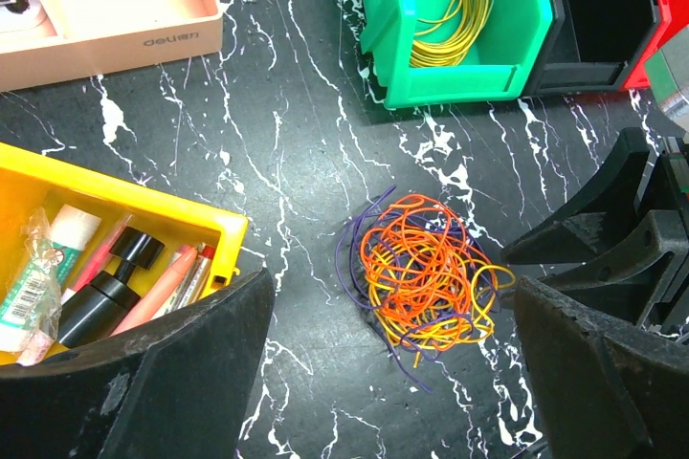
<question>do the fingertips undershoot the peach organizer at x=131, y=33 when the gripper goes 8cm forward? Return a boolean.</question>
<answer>true</answer>
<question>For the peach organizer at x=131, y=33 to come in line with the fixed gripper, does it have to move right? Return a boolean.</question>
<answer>true</answer>
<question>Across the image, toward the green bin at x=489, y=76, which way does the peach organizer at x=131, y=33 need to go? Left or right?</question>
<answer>right</answer>
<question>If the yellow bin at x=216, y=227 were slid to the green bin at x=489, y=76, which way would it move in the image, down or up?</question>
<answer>up</answer>
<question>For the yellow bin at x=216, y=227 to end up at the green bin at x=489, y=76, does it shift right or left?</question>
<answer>right</answer>
